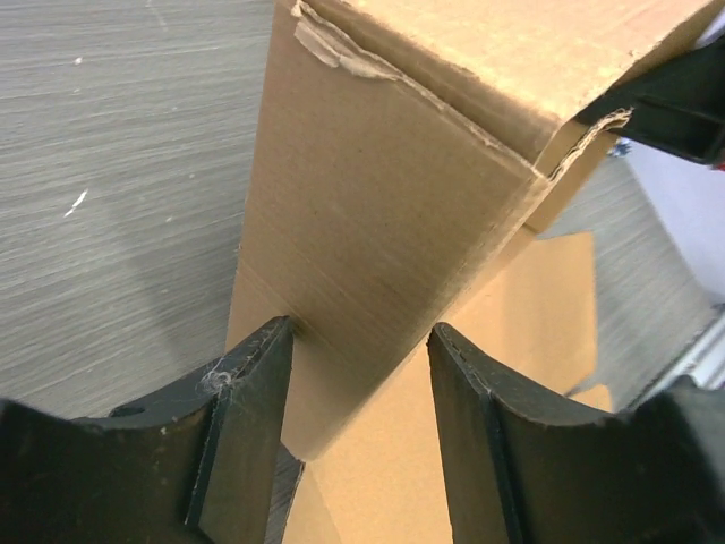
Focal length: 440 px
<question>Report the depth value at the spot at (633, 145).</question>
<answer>That's 67 cm.</answer>
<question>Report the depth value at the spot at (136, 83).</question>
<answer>That's 36 cm.</answer>
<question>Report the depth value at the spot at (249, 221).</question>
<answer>That's 14 cm.</answer>
